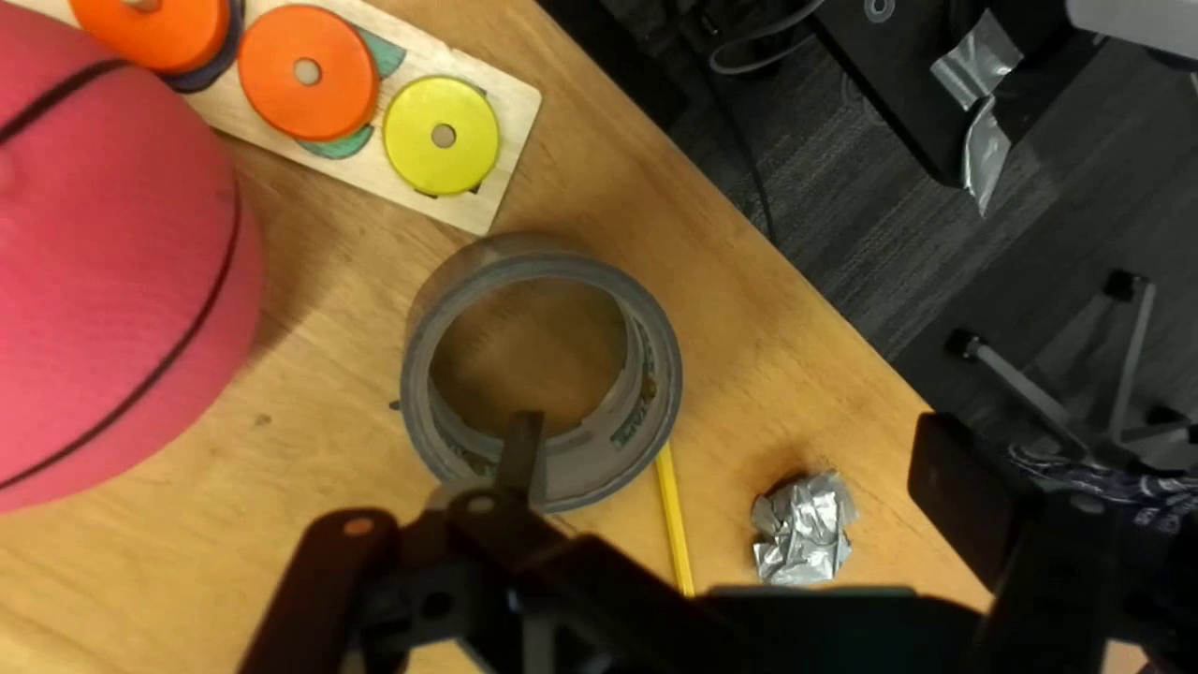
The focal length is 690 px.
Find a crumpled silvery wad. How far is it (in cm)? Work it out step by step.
Position in the image: (803, 529)
Endpoints: (758, 535), (851, 523)
Apparent size = sqrt((851 - 758)^2 + (535 - 523)^2) = 94 px
Physical size: about 4.0 cm
Distance from the camera = focal length * physical size / apparent size = 690 * 4.0 / 94 = 29.4 cm
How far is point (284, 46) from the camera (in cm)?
19.1
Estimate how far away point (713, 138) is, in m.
1.173
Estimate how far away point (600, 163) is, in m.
0.253
